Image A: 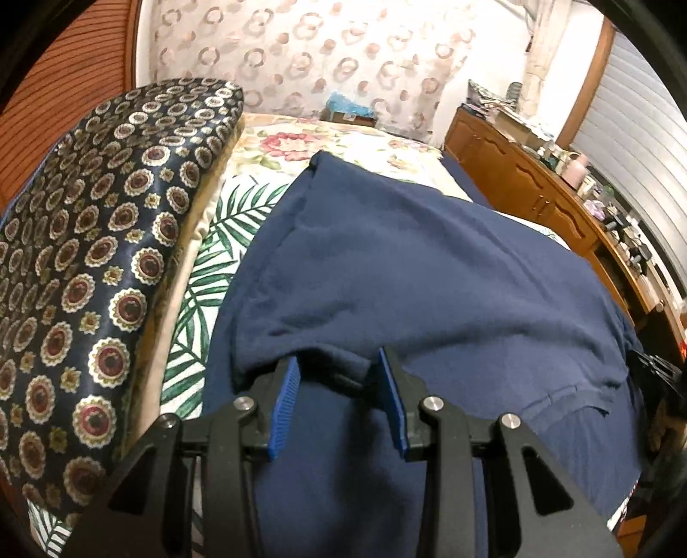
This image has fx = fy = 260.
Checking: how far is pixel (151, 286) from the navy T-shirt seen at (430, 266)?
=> 17.0 centimetres.
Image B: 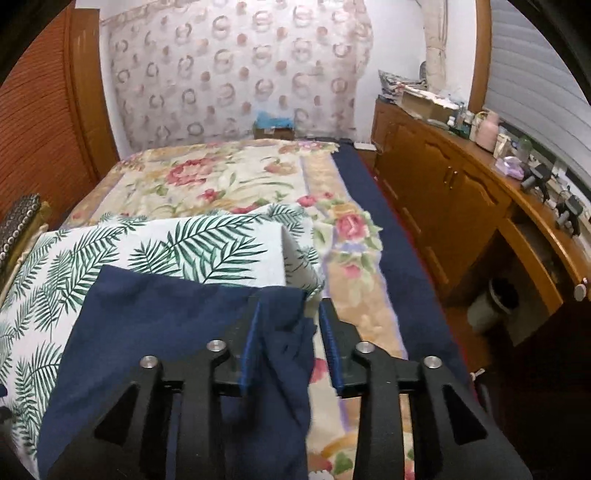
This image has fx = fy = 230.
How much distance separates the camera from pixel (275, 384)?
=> 11.7 centimetres.
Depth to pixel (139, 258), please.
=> 24.6 centimetres.
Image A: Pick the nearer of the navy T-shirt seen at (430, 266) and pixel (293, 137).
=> The navy T-shirt seen at (430, 266).
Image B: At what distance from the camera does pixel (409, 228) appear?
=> 138.5 centimetres.
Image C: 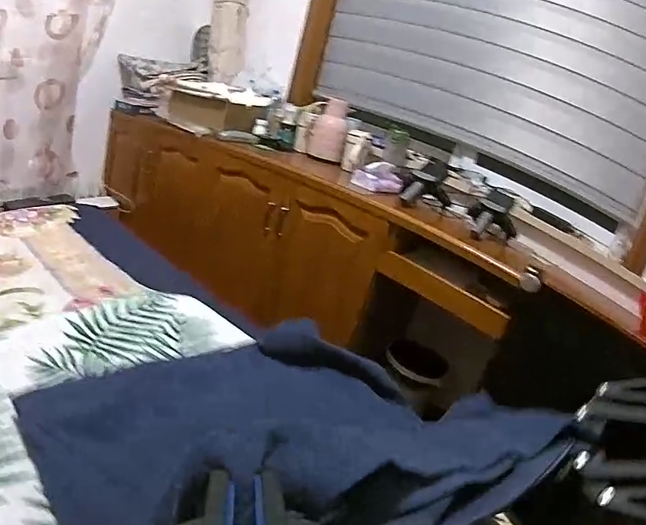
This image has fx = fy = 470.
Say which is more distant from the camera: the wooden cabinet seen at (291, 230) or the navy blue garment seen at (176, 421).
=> The wooden cabinet.
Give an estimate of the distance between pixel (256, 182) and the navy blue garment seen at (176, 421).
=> 137.3 centimetres.
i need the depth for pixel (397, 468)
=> 16.1 centimetres.
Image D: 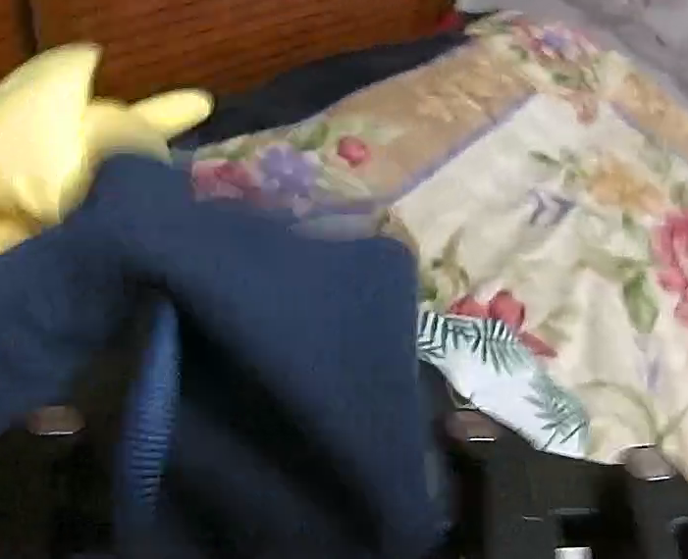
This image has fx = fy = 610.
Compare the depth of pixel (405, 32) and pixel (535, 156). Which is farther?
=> Pixel (405, 32).
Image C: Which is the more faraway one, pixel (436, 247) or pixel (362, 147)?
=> Pixel (362, 147).
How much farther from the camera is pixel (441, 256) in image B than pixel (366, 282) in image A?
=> 89.5 centimetres.
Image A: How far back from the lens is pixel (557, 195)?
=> 98.7 centimetres.
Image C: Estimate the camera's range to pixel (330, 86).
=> 193.2 centimetres.
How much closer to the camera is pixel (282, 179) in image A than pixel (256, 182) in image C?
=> 135.8 centimetres.
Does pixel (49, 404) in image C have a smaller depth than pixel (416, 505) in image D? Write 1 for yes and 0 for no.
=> 0
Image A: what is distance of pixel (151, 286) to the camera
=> 8.5 centimetres.
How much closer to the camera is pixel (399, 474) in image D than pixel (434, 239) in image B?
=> 102.6 centimetres.
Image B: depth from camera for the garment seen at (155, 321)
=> 18.3 centimetres.
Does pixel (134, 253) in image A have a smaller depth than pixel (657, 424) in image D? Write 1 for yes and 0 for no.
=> 1
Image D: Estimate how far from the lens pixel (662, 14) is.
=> 151.6 centimetres.
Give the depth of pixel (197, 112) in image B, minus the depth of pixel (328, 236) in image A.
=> 144.0 centimetres.
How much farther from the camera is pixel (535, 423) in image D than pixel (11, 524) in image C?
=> 34.8 centimetres.
